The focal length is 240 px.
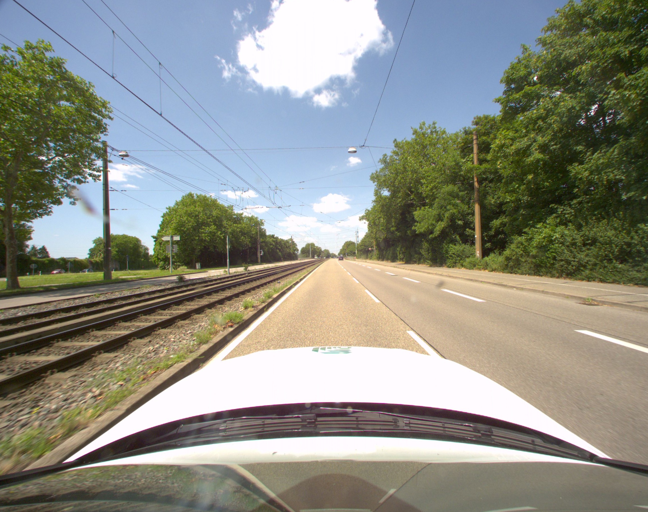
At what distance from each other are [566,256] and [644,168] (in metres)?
4.41

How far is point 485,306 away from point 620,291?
5528 millimetres

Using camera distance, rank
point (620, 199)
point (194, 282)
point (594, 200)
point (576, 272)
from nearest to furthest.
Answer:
point (620, 199)
point (594, 200)
point (576, 272)
point (194, 282)

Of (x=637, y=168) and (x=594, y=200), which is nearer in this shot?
(x=637, y=168)

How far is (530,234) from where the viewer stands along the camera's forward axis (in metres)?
14.6

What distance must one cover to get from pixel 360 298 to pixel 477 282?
8482 mm

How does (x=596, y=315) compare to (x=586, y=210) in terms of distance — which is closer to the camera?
(x=596, y=315)

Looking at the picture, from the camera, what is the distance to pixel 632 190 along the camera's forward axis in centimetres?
935

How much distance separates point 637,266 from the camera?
9.49m

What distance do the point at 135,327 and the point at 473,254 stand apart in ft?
78.8

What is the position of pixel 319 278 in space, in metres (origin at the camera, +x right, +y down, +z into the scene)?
(-0.62, 1.63, 16.38)

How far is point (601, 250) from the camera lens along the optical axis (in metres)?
10.7

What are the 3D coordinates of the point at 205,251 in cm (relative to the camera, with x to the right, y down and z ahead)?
(-2711, -65, 5359)

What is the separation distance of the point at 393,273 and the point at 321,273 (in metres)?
6.04

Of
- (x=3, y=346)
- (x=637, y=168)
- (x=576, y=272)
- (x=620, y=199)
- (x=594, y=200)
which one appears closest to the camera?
(x=3, y=346)

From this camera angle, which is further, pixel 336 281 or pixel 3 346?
pixel 336 281

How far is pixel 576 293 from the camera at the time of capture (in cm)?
844

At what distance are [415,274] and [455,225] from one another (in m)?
9.14

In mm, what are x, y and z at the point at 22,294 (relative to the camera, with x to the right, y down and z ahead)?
(-17098, 2179, 13546)

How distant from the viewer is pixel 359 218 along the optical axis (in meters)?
58.2

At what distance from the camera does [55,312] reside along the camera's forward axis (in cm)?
742

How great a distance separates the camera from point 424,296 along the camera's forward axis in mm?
9036

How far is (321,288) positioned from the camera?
1130 cm
